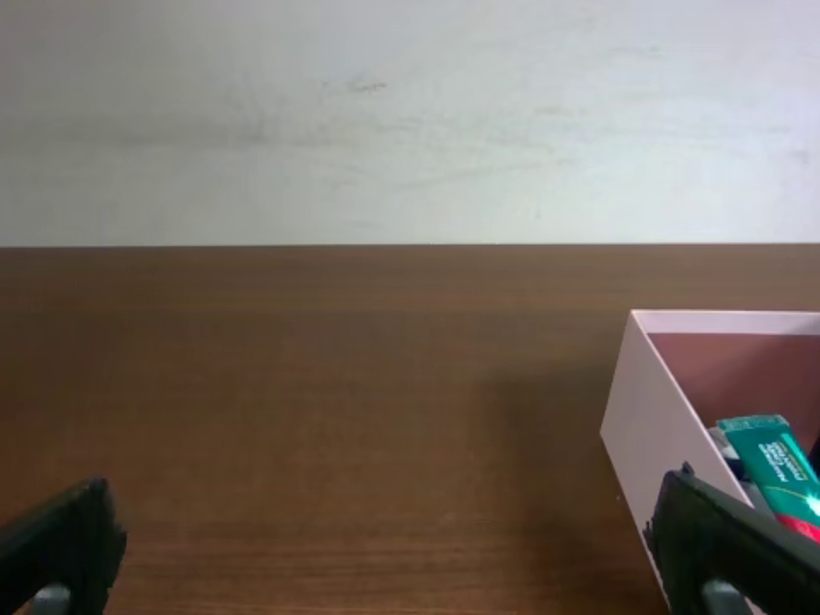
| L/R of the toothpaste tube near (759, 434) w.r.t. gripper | right |
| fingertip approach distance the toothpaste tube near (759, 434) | 5.8 in |
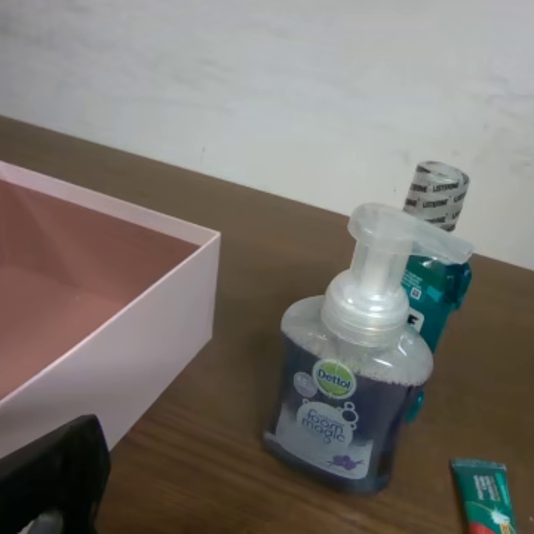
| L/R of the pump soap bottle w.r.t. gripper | right |
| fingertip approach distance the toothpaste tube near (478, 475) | 5.8 in |
